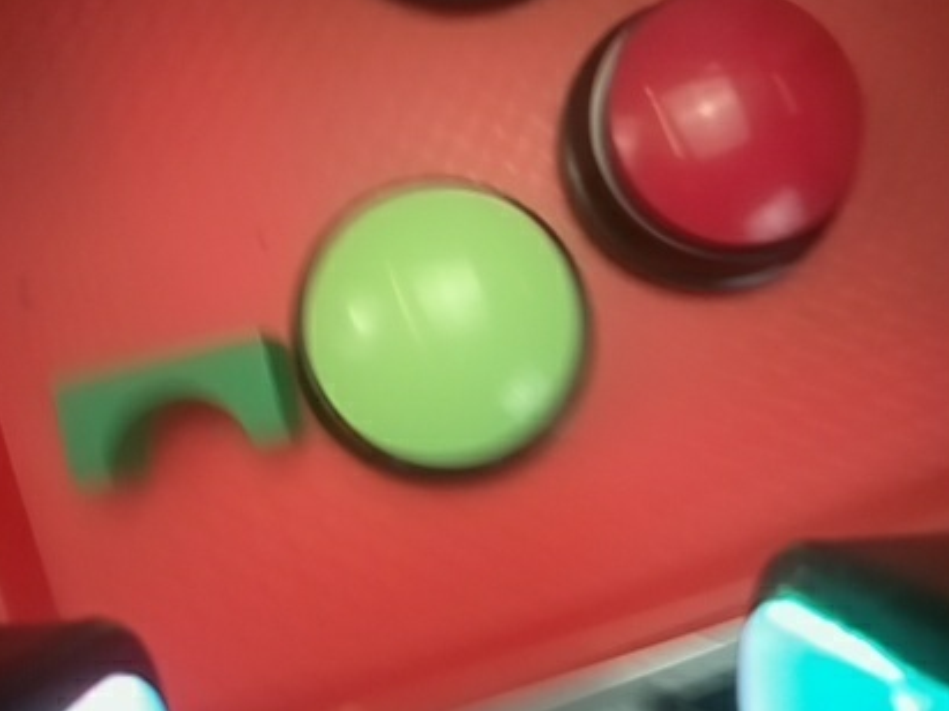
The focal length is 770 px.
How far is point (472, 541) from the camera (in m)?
0.229
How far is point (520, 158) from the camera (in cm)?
23.2
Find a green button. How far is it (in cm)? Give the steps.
Position in the image: (442, 303)
Edges: (301, 327), (585, 327)
Apparent span = 585 − 301 = 284 px
Real span ≈ 7.4 cm
Distance from the camera = focal length × real span / apparent span = 770 × 7.4 / 284 = 20.1 cm
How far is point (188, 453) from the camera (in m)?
0.229
